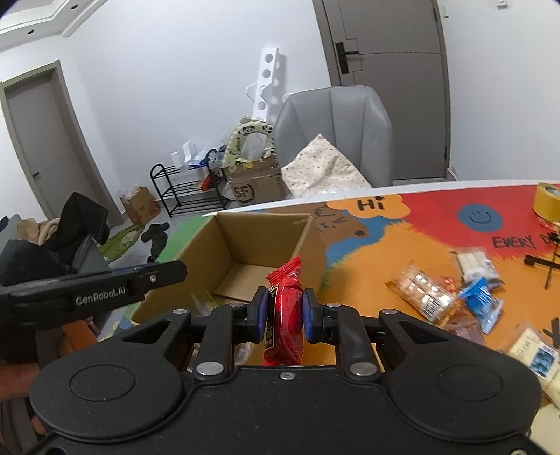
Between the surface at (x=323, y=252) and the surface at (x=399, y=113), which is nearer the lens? surface at (x=323, y=252)
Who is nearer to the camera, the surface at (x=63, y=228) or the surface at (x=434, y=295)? surface at (x=434, y=295)
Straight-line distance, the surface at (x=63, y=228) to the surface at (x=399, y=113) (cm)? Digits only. 234.5
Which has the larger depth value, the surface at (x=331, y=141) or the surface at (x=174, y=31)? surface at (x=174, y=31)
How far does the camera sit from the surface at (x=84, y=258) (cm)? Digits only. 121.9
